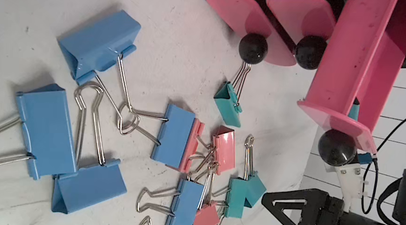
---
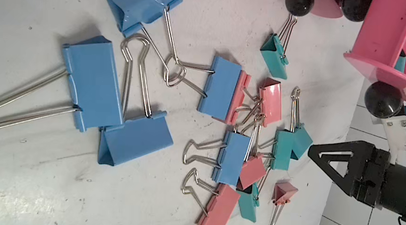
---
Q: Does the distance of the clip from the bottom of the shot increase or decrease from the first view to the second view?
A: Increase
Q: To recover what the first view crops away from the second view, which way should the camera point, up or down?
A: Down
